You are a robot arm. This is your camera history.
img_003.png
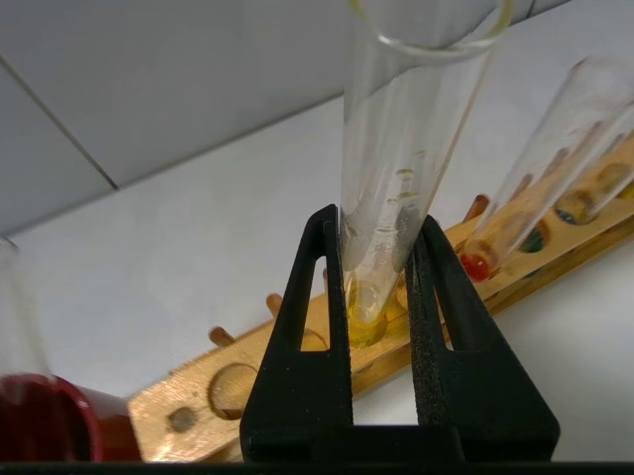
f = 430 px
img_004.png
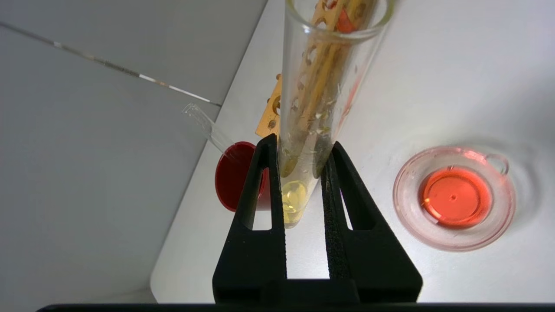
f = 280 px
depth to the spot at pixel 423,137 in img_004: 291 millimeters.
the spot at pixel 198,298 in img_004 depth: 467 millimeters.
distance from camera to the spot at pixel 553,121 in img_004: 232 millimeters.
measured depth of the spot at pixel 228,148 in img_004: 340 millimeters.
